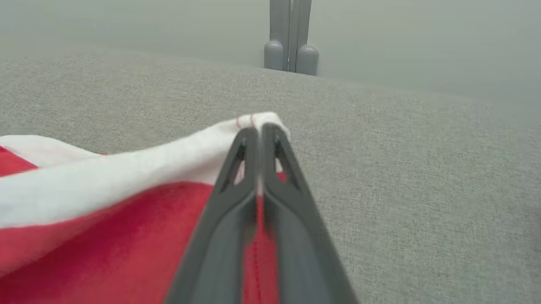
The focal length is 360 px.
| pixel (287, 93) observed depth (inches) | 15.0 |
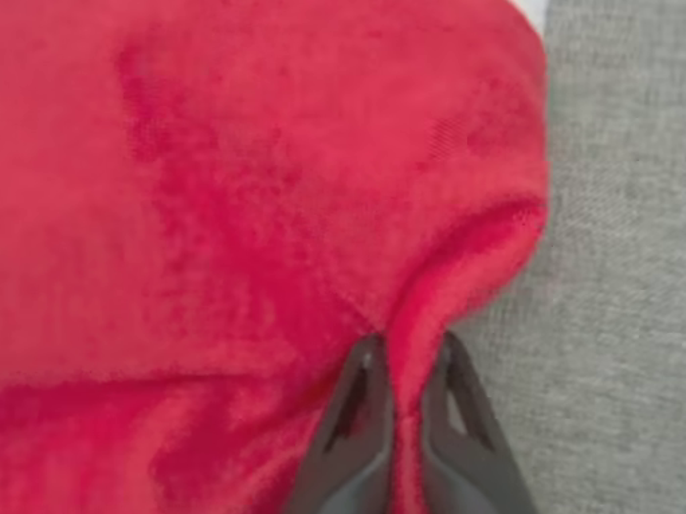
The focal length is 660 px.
| pixel (443, 116) observed depth (inches) | 4.4 |
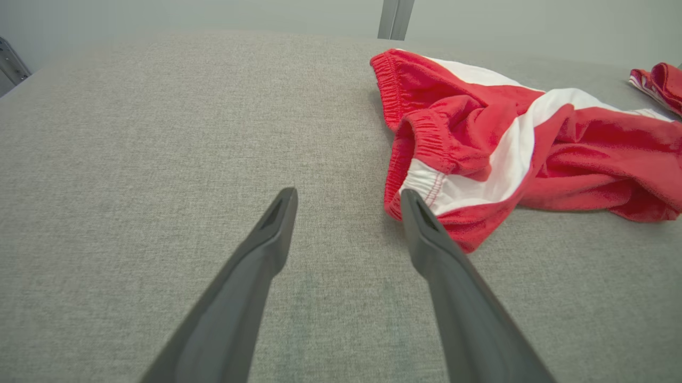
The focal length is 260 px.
| pixel (74, 272) observed depth (inches) | 5.5 |
